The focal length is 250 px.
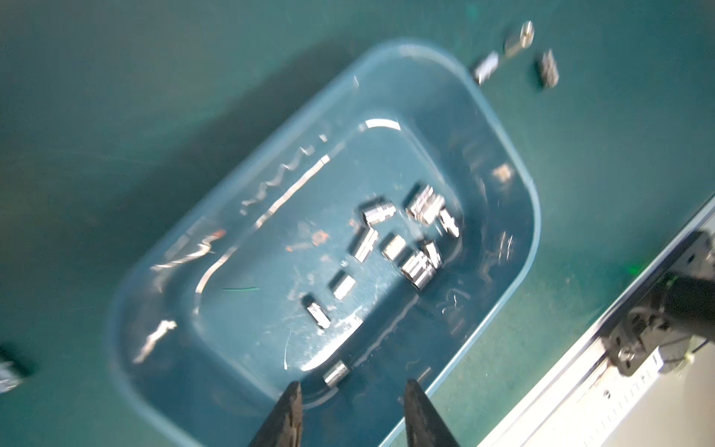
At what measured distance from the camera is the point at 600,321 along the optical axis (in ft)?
0.95

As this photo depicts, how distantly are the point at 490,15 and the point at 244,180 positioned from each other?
253 mm

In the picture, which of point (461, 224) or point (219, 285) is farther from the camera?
point (461, 224)

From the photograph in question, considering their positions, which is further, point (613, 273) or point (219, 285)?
point (613, 273)

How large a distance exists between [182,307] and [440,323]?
0.19 m

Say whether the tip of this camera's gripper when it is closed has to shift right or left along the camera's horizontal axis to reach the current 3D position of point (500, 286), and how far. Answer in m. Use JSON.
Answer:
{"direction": "right", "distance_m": 0.106}

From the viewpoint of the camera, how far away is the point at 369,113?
19.2cm

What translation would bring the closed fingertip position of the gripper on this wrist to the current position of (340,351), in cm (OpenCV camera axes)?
(-1.1, 4.0, 11.0)

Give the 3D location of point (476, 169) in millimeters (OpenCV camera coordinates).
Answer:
(91, -44, 187)

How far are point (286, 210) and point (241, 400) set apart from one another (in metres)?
0.12

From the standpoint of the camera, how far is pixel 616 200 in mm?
279

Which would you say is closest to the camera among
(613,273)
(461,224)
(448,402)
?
(461,224)

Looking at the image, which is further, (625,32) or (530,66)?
(625,32)

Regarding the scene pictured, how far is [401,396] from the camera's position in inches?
6.74

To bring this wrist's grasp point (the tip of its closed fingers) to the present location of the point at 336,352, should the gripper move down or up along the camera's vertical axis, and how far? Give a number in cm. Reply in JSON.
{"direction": "down", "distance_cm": 4.1}

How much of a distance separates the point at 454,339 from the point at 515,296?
0.400 feet

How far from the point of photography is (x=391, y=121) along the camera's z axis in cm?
20.0

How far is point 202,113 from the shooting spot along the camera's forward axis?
0.555ft

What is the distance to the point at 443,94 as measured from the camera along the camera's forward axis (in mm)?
156

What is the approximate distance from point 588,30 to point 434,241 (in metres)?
0.26

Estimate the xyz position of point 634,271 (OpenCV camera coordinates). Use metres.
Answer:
(0.333, 0.042, 0.297)

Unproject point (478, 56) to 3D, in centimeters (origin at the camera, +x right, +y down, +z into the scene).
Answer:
(10.9, -14.5, 22.0)

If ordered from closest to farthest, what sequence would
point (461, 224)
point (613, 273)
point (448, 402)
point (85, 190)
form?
point (85, 190) < point (461, 224) < point (448, 402) < point (613, 273)

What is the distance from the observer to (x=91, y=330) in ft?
0.53

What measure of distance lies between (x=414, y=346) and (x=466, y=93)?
167 mm

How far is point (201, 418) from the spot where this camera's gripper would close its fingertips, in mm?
102

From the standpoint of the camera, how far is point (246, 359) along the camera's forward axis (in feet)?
0.61
